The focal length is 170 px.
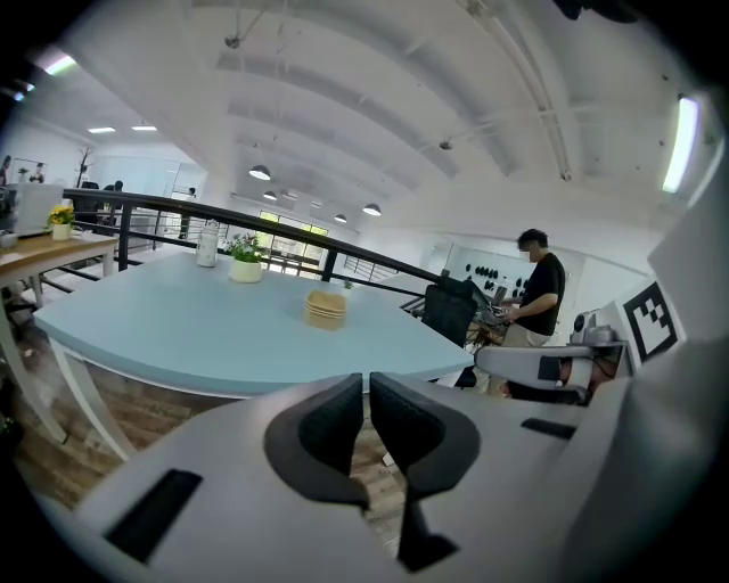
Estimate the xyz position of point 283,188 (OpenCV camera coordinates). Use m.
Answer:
(-2.907, -3.542, 5.227)

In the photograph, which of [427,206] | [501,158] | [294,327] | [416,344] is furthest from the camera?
[427,206]

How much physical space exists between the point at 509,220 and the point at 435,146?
212.5cm

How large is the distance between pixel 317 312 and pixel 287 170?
5.878 m

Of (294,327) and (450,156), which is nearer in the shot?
(294,327)

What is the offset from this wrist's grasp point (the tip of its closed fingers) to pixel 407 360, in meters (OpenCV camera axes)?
(0.104, 0.139, 0.321)

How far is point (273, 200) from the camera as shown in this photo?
544.3cm

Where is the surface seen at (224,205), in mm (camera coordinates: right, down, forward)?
(-4715, -2791, 4479)

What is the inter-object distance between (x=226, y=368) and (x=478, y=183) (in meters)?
4.731

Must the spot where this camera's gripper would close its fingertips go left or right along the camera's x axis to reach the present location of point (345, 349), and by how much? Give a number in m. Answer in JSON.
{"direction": "left", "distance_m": 0.056}

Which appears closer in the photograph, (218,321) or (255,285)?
(218,321)

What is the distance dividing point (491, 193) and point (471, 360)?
4.008 metres

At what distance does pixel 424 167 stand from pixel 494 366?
483.6 cm

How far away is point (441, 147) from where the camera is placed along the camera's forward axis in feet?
6.479

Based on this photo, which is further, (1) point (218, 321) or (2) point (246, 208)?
(2) point (246, 208)

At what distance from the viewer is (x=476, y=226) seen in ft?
10.403

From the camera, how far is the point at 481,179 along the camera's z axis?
3.063 m

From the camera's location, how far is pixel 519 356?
0.345 ft

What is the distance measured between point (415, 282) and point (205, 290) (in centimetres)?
335.1

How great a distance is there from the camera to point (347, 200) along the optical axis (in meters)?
5.794

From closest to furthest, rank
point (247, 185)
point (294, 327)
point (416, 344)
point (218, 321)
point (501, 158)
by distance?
point (218, 321) < point (294, 327) < point (416, 344) < point (501, 158) < point (247, 185)

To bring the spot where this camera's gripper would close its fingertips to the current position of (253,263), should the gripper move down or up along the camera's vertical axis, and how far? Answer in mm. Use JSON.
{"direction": "up", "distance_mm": 149}

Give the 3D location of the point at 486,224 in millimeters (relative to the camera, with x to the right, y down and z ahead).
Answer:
(2500, -1308, 2980)

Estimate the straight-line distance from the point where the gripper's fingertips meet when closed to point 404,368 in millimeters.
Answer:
329

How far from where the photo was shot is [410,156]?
11.078 feet

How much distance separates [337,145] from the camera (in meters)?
3.411

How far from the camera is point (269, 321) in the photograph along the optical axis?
398 mm
